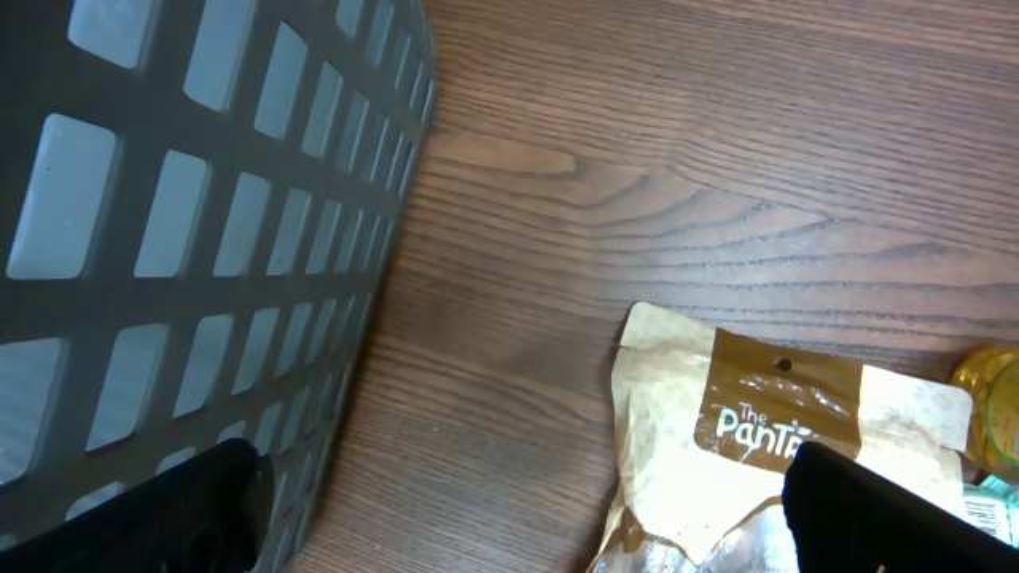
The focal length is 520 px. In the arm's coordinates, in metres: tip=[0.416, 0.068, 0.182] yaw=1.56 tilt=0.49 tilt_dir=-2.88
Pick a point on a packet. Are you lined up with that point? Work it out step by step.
Packet: pixel (723, 398)
Where the gripper would land: (557, 356)
Offset right in the picture ≈ 0.079 m
Offset up in the picture ≈ -0.014 m
Picture right, in the arm's axes = (cos(yaw), sin(yaw)) = (cos(1.56), sin(1.56)) = (0.011, 1.000)
Picture up, in the arm's axes = (-sin(yaw), cos(yaw)) = (-1.000, 0.011)
Move = offset right × picture right + offset up × picture up = 0.079 × (0.011, 1.000) + (-0.014) × (-1.000, 0.011) = (0.015, 0.079) m
Target = tip + move = (0.416, 0.068) + (0.015, 0.079) = (0.431, 0.147) m
Length of the move = √(0.015² + 0.079²) = 0.080 m
Lined up (within 0.02 m)? 0.080 ≥ 0.02, so no
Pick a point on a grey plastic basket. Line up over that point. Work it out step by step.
Grey plastic basket: pixel (214, 124)
Where the gripper would land: (557, 356)
Offset right in the picture ≈ -0.077 m
Offset up in the picture ≈ 0.074 m
Picture right, in the arm's axes = (cos(yaw), sin(yaw)) = (cos(1.56), sin(1.56)) = (0.011, 1.000)
Picture up, in the arm's axes = (-sin(yaw), cos(yaw)) = (-1.000, 0.011)
Move = offset right × picture right + offset up × picture up = -0.077 × (0.011, 1.000) + 0.074 × (-1.000, 0.011) = (-0.075, -0.076) m
Target = tip + move = (0.416, 0.068) + (-0.075, -0.076) = (0.341, -0.008) m
Length of the move = √((-0.075)² + (-0.076)²) = 0.107 m
Lined up to begin with (within 0.02 m)? 0.107 ≥ 0.02, so no
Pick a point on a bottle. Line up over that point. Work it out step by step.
Bottle: pixel (984, 374)
Where the gripper would land: (557, 356)
Offset right in the picture ≈ 0.193 m
Offset up in the picture ≈ -0.001 m
Picture right, in the arm's axes = (cos(yaw), sin(yaw)) = (cos(1.56), sin(1.56)) = (0.011, 1.000)
Picture up, in the arm's axes = (-sin(yaw), cos(yaw)) = (-1.000, 0.011)
Move = offset right × picture right + offset up × picture up = 0.193 × (0.011, 1.000) + (-0.001) × (-1.000, 0.011) = (0.003, 0.193) m
Target = tip + move = (0.416, 0.068) + (0.003, 0.193) = (0.419, 0.261) m
Length of the move = √(0.003² + 0.193²) = 0.193 m
Lined up to begin with (within 0.02 m)? 0.193 ≥ 0.02, so no
